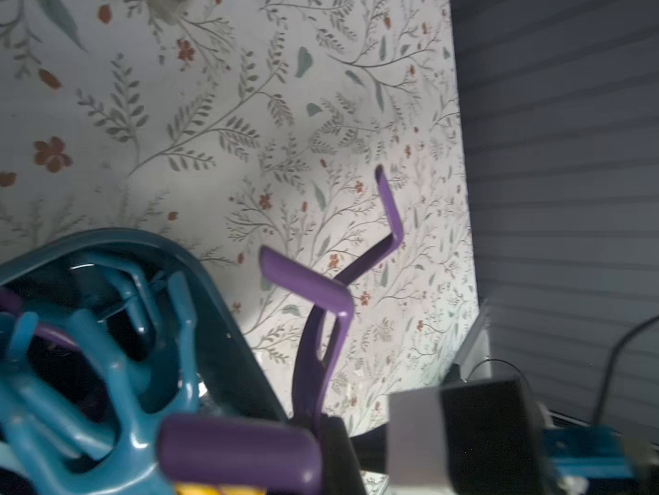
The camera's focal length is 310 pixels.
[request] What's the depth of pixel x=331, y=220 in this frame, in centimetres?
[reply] 32.7
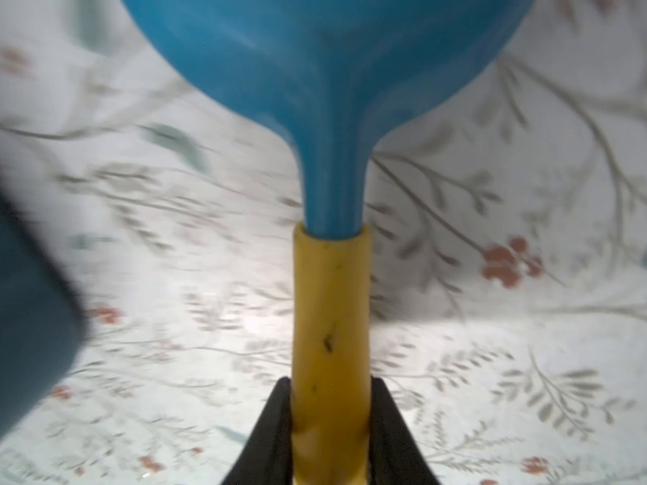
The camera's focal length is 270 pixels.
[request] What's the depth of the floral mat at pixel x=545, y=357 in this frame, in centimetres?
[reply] 10.6
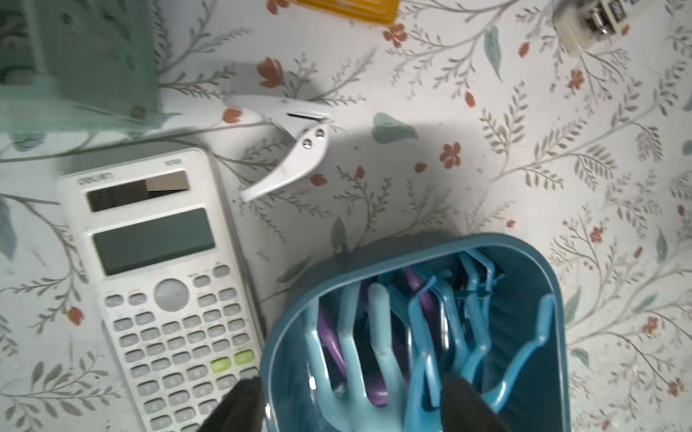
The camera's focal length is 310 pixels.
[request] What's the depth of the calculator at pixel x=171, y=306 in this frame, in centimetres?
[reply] 17.8
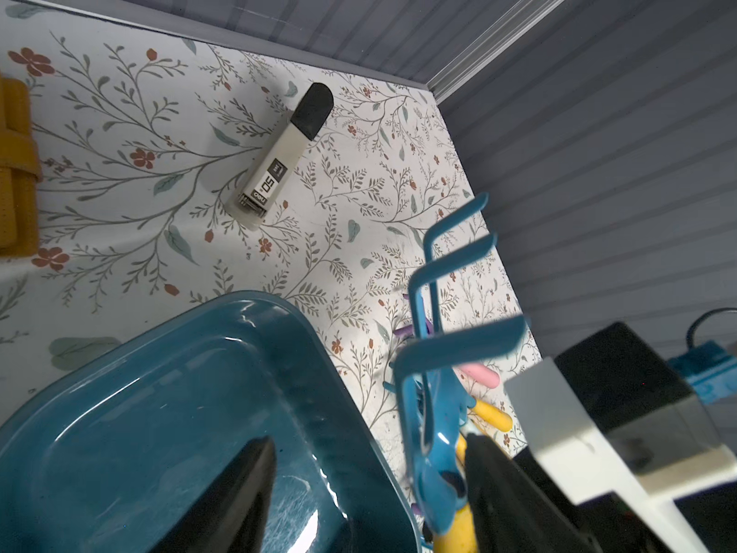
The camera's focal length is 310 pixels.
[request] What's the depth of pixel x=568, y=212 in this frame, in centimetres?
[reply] 59.5
